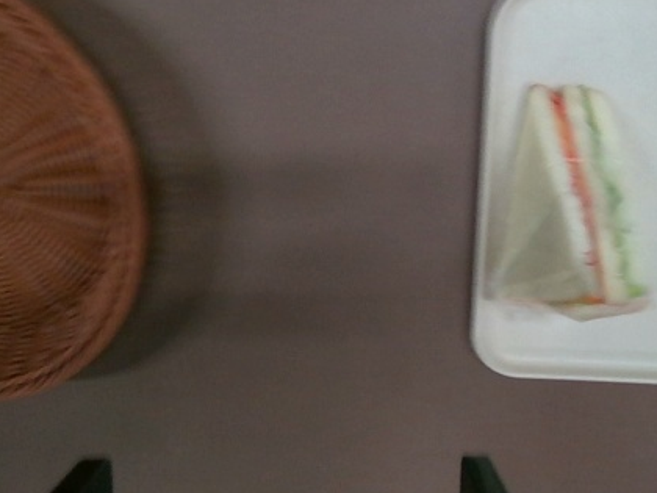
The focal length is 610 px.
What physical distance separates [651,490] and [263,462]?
297 mm

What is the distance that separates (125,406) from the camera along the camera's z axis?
49.5cm

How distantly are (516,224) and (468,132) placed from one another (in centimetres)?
7.0

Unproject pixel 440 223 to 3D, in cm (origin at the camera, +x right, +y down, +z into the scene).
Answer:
(7.7, -1.6, 41.4)

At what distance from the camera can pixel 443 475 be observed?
0.466 metres

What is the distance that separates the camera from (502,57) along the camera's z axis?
1.232ft

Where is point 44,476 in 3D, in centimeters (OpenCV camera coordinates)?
(-23.6, 19.2, 52.7)

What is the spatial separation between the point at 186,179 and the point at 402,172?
0.152 meters

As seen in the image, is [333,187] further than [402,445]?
No

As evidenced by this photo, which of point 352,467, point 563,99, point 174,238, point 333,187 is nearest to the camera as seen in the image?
point 563,99

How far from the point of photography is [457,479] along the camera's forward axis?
46.6 cm

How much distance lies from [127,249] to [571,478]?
360 millimetres

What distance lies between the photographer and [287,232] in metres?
0.434

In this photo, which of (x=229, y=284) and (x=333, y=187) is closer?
(x=333, y=187)

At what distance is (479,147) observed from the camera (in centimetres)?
39.5

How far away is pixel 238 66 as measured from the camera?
1.337ft

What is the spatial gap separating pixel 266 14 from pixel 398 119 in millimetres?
110

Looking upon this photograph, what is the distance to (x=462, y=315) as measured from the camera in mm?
429

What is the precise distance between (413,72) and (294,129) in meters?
0.088

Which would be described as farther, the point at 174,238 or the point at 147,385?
the point at 147,385

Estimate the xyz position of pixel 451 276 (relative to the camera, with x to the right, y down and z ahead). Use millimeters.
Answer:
(87, 21, 423)

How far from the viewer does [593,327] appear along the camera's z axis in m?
0.413

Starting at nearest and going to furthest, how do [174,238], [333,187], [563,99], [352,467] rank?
1. [563,99]
2. [333,187]
3. [174,238]
4. [352,467]
